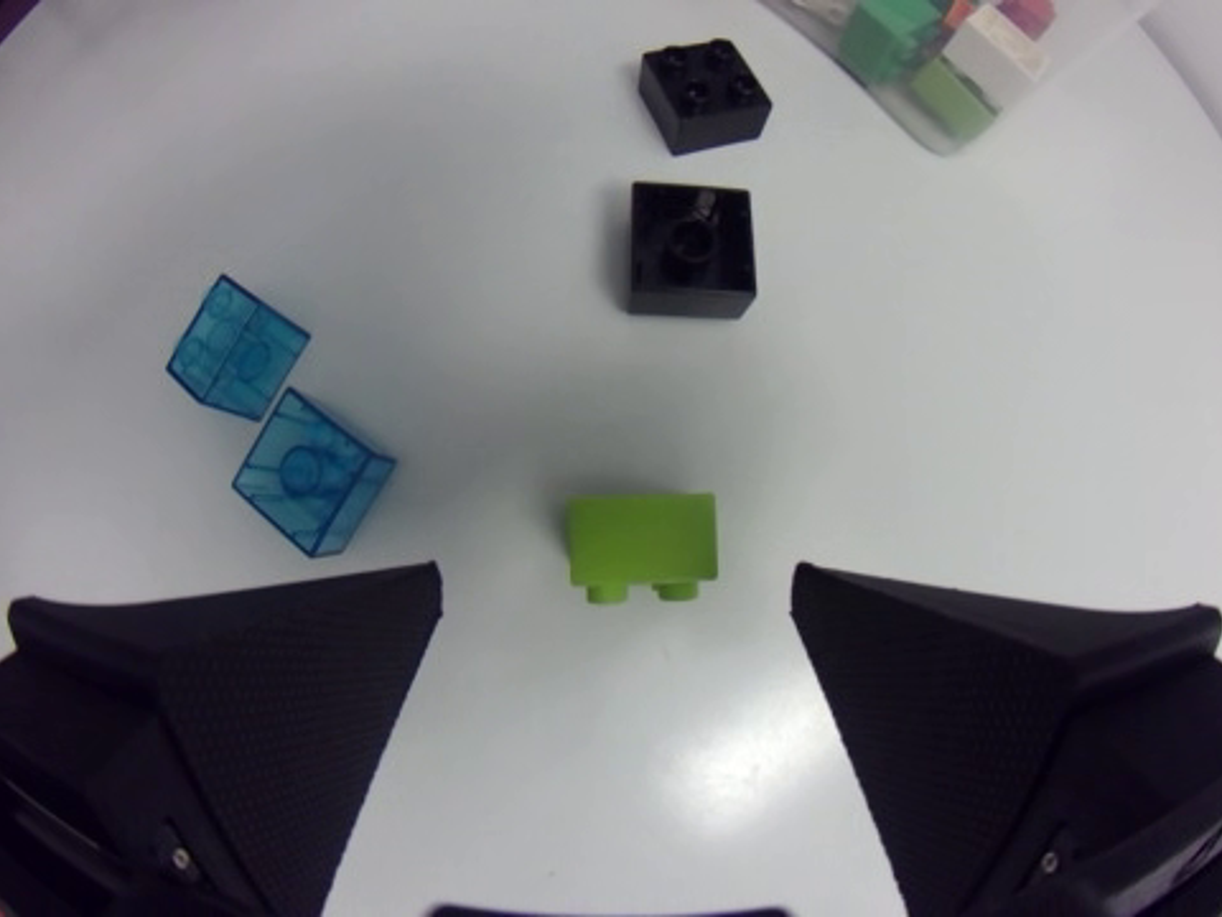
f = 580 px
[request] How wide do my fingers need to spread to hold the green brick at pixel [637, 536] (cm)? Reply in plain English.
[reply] 1.8 centimetres wide.
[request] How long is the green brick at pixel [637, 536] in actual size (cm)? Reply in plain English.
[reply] 3.1 centimetres, roughly.
